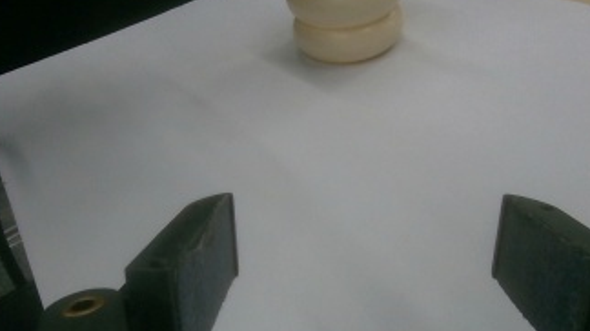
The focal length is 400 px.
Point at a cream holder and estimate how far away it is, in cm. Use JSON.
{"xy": [345, 4], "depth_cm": 31.1}
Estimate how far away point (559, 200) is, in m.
0.225
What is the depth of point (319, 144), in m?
0.286
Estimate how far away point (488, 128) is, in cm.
27.5
